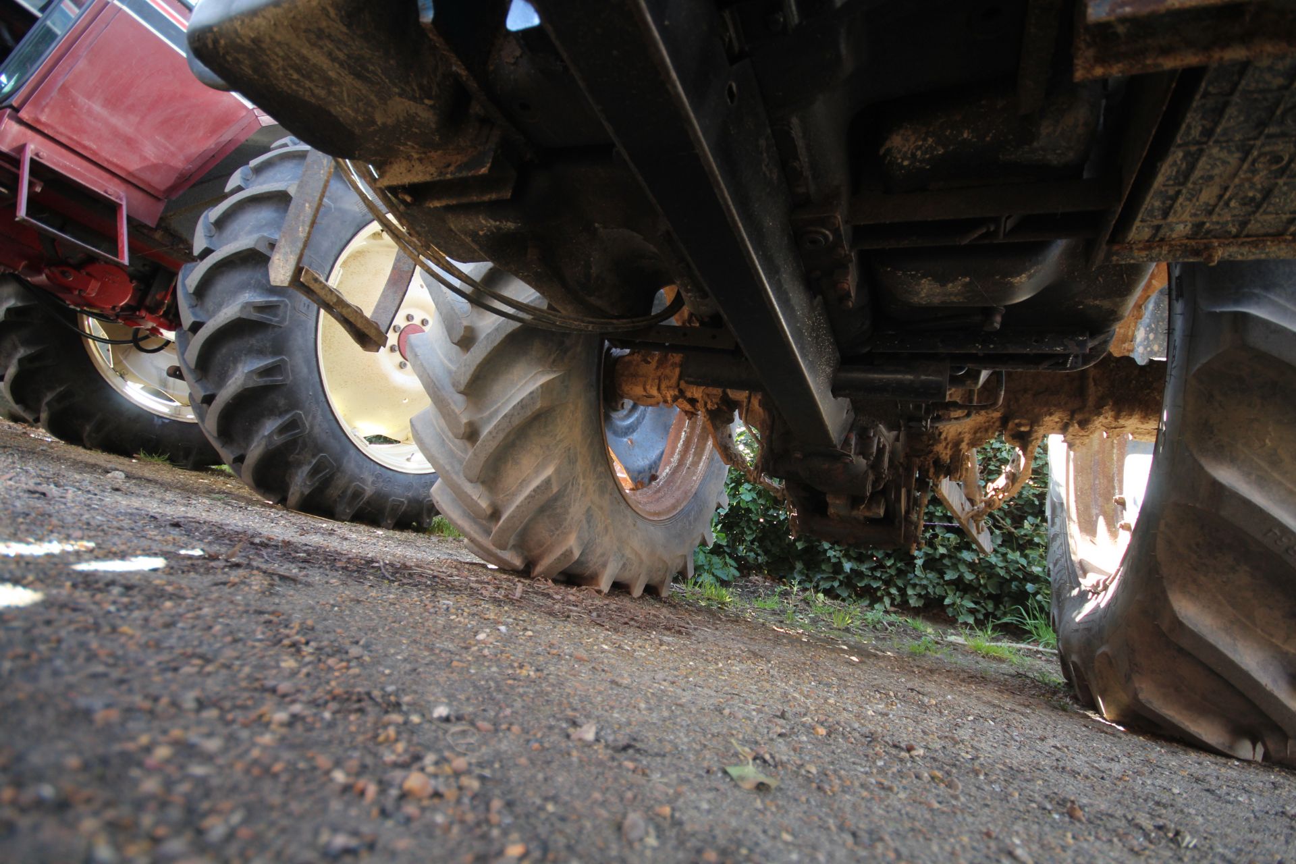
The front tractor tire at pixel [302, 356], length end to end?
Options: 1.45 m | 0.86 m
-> 1.45 m
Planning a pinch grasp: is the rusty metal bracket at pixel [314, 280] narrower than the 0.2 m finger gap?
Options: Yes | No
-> No
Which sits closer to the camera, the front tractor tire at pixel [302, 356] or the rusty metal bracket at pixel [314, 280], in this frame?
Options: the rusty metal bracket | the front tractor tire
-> the rusty metal bracket
